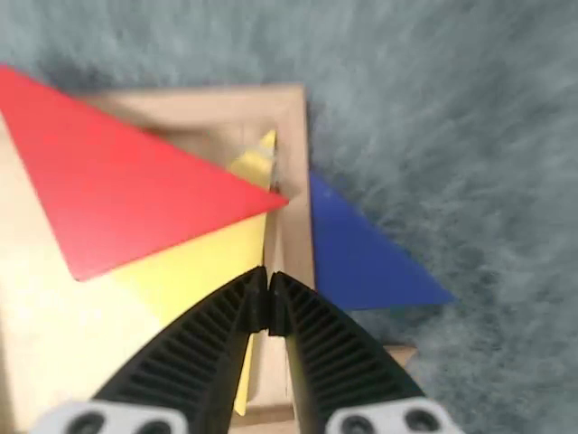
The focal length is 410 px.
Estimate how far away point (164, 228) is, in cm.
12.1
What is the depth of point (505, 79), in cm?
14.0
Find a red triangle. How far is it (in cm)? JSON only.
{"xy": [123, 196], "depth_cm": 11.9}
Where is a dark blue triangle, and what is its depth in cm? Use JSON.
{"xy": [364, 271], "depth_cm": 13.9}
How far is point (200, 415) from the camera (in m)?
0.075
